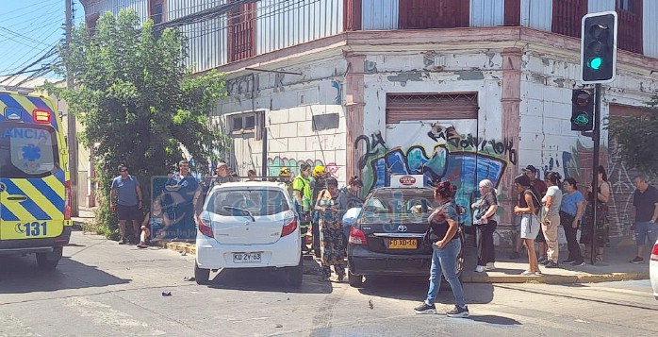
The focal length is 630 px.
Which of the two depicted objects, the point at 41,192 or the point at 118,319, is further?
the point at 41,192

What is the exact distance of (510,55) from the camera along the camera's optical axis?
12.9 metres

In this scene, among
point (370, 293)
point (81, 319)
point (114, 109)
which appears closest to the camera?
point (81, 319)

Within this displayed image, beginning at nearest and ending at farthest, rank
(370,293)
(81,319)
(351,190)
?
(81,319)
(370,293)
(351,190)

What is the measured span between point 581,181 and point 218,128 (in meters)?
10.2

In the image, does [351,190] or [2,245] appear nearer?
[2,245]

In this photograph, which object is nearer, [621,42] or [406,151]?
[406,151]

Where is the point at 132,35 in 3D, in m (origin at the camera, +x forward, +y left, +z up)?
(15.45, 4.79, 3.24)

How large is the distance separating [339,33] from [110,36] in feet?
18.8

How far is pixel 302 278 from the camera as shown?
31.9 feet

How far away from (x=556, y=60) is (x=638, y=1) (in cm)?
455

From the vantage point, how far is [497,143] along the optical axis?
13.0m

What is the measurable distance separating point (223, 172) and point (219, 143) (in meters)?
3.12

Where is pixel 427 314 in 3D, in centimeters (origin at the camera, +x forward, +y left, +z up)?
(772, -120, -178)

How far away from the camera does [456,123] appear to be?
520 inches

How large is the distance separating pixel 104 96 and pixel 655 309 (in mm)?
11939

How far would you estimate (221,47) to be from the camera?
18.5 meters

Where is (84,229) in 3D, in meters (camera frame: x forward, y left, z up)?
(17.31, 6.68, -1.67)

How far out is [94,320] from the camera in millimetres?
7023

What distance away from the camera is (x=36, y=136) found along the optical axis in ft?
32.0

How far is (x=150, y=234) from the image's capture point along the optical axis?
1450 cm

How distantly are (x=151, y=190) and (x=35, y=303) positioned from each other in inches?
284

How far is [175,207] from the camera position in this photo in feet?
47.7
